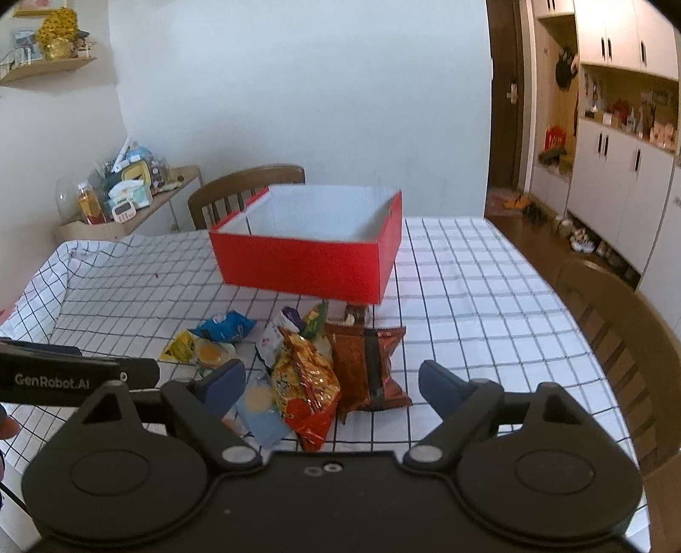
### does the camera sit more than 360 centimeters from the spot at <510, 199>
no

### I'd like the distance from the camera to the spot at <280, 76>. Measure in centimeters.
Around 101.8 centimeters.

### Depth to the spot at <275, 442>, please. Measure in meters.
Somewhere near 0.294 meters.

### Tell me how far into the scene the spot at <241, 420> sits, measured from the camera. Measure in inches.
I'd say 12.4 inches.

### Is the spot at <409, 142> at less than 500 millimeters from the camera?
no

